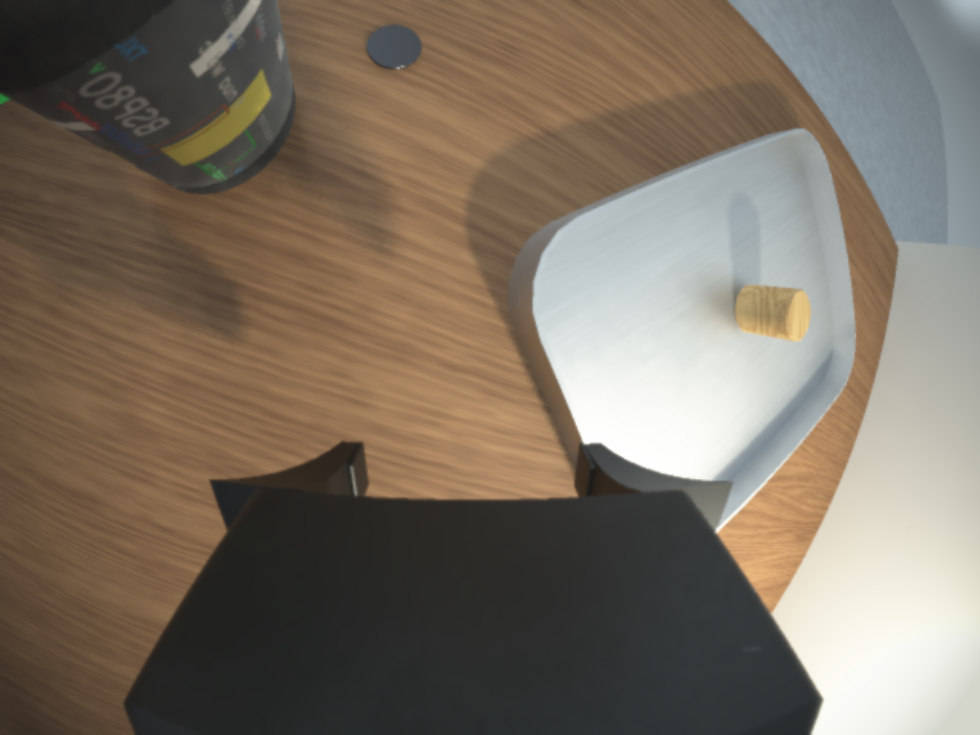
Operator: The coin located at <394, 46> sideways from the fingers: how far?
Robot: 33 mm left
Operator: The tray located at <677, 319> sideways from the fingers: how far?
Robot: 116 mm right
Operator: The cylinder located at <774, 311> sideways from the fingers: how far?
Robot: 175 mm right
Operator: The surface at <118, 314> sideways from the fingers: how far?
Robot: 152 mm left
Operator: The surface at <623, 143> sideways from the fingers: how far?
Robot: 80 mm right
